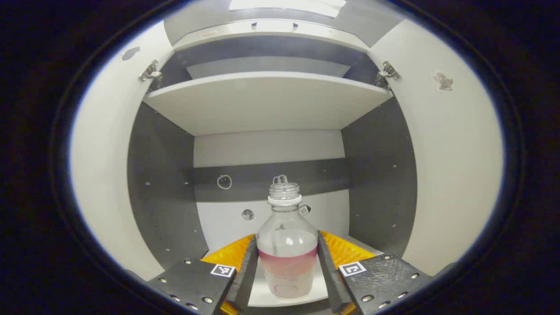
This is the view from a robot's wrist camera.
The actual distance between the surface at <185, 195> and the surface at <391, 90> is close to 0.59 m.
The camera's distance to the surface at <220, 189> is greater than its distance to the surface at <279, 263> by 0.29 m.
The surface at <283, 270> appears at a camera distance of 0.10 m.
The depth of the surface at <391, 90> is 0.22 m.
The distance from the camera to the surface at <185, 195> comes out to 0.32 m.
